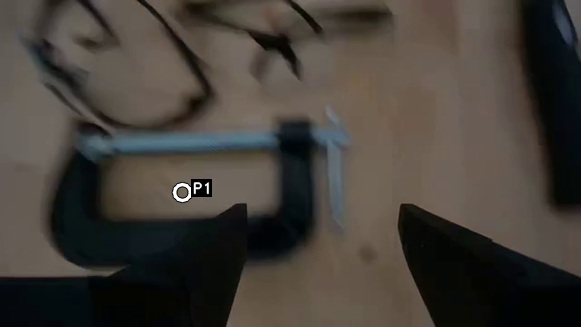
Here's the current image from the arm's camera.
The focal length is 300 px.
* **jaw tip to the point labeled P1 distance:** 10.5 centimetres.
